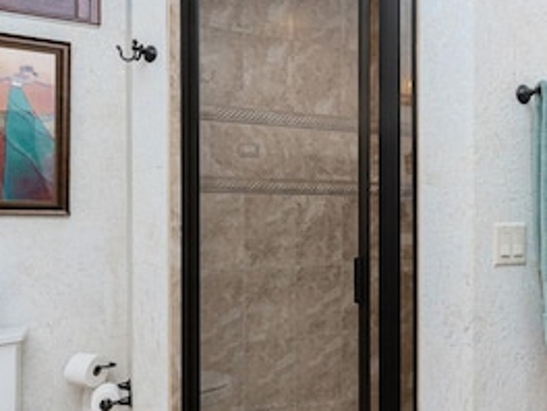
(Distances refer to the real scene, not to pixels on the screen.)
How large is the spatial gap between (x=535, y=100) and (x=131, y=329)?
145 centimetres

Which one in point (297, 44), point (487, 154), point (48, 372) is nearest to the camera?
point (487, 154)

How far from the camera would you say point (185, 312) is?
6.25 ft

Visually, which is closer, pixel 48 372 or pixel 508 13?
pixel 508 13

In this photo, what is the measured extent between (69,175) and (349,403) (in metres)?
1.48

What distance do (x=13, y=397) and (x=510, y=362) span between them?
1792 mm

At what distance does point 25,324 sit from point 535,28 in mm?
2163

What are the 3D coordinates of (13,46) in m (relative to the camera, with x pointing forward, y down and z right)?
(2.39, -0.61, -0.96)

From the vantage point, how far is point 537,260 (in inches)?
55.8

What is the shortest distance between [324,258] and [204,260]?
41 cm

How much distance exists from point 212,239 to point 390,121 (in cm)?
72

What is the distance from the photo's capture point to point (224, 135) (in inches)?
74.6

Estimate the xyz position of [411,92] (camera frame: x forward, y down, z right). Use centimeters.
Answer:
(157, -33, 41)

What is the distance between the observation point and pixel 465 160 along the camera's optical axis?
1388 mm

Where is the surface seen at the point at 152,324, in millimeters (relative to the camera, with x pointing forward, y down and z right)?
(1881, 385, -365)

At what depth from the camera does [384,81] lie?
62.2 inches

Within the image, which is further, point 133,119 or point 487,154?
point 133,119

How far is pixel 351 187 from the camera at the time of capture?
65.0 inches

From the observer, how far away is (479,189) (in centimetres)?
138

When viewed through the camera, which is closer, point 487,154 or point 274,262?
point 487,154

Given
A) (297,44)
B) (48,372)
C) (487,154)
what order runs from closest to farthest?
(487,154) < (297,44) < (48,372)

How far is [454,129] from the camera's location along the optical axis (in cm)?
140

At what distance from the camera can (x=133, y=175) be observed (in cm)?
192
